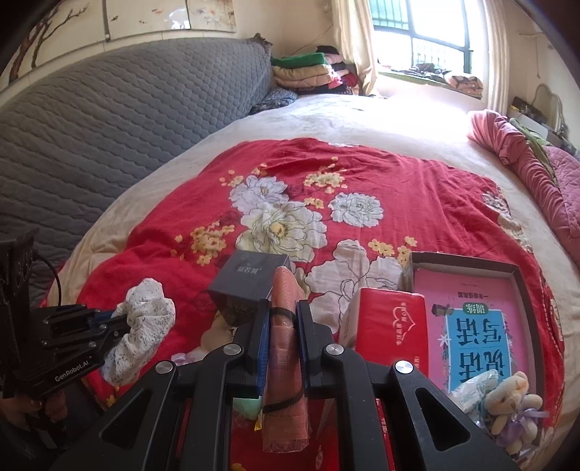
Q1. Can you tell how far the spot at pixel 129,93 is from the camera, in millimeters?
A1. 510 mm

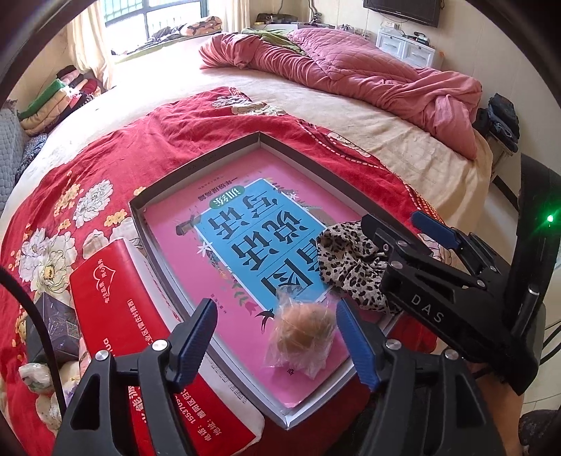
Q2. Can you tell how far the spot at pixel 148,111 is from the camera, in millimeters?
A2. 476 mm

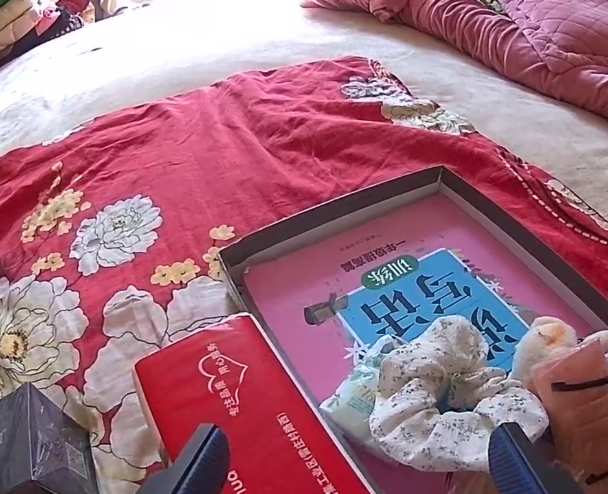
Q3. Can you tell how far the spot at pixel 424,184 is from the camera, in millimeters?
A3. 387 mm

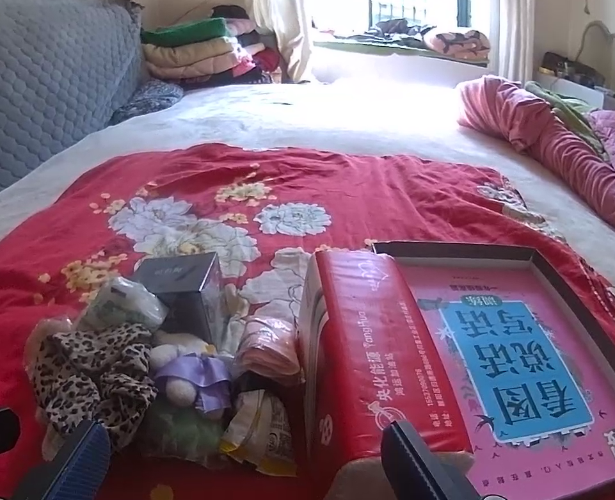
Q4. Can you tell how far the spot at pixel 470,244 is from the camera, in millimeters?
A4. 444 mm

